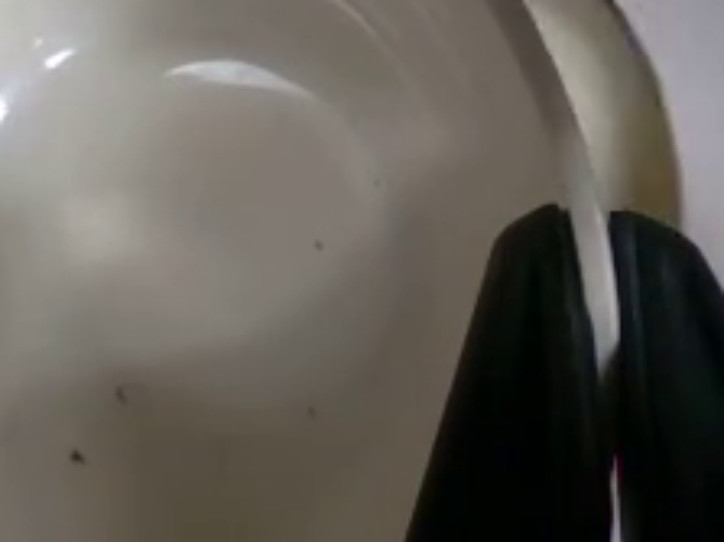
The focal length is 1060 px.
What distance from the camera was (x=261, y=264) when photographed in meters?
0.182

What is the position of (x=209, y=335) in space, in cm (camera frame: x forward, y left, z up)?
(18.6, 2.4, -1.1)

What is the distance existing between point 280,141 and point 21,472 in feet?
0.231

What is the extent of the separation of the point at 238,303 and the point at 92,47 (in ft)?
0.157

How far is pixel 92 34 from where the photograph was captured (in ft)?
0.593

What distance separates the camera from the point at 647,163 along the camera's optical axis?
0.722ft

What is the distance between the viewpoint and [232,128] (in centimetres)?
18.0

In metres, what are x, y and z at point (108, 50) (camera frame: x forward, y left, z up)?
(0.182, 0.040, 0.036)

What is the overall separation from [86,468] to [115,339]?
0.022 meters

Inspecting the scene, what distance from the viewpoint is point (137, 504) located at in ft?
0.615

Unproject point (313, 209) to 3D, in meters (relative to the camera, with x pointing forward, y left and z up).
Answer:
(0.178, 0.007, 0.010)

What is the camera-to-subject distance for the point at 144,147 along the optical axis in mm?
184

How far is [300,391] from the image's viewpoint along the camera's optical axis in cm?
18.1

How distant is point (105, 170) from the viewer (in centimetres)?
18.6

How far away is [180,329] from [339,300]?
0.095ft

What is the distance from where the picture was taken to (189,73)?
18.0cm
